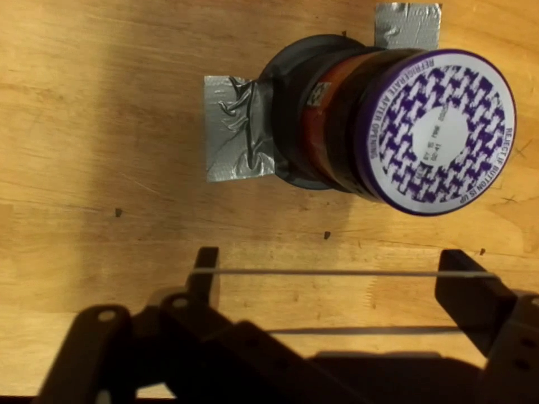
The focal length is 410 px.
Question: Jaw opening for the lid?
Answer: 2.5 in

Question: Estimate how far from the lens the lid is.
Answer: 6.2 in

